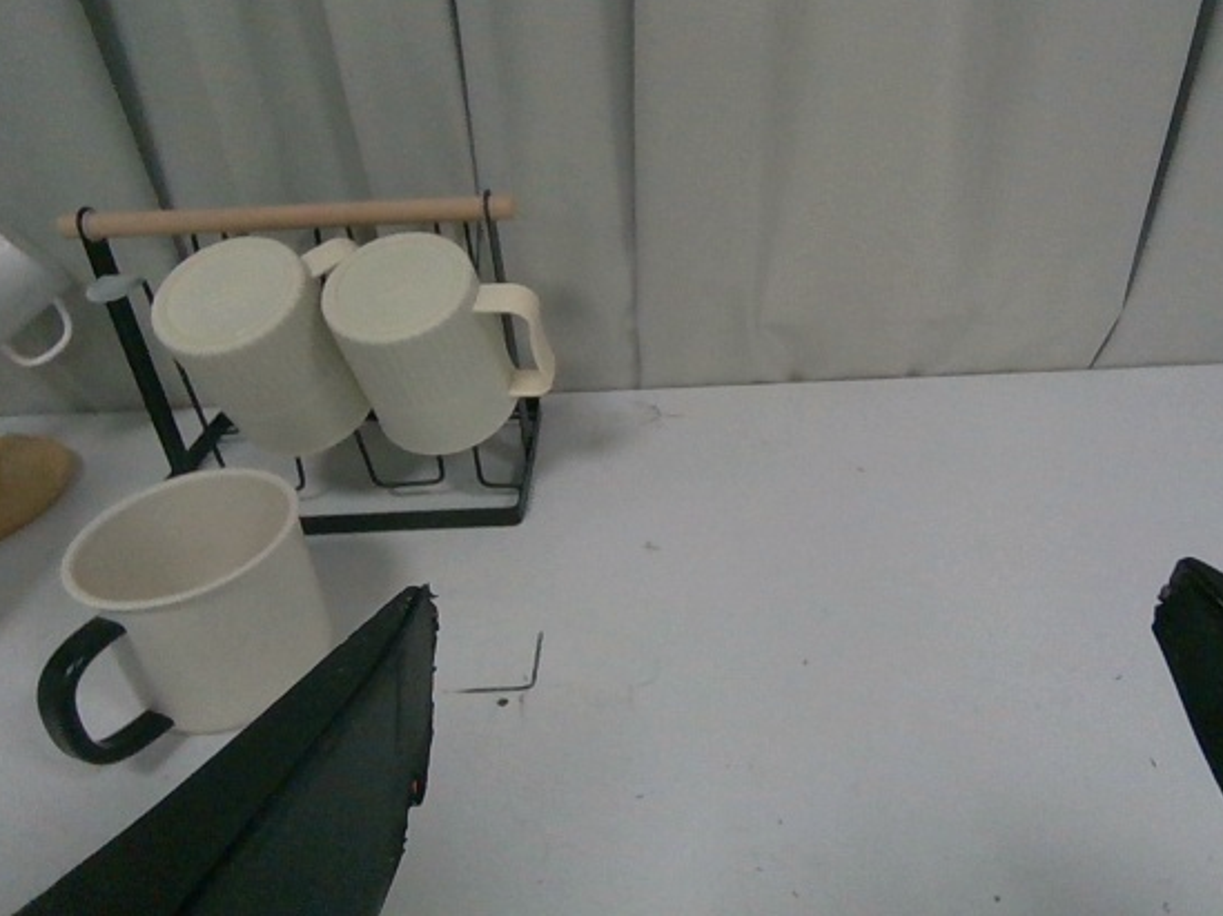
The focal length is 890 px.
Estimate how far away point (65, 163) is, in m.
0.513
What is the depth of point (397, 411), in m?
0.459
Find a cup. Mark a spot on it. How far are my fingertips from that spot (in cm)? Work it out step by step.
Where the fingertips would meet: pixel (758, 591), depth ≈ 10.0 cm
Cup: pixel (206, 649), depth ≈ 36.4 cm
Forward = object depth - fingertip depth = 36.4 - 10.0 = 26.4 cm
Right of the fingertips ≈ -20.8 cm
Down from the fingertips ≈ 8.4 cm
Distance = √(forward² + right² + down²) = √(26.4² + (-20.8)² + 8.4²) = 34.6 cm
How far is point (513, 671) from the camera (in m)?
0.427
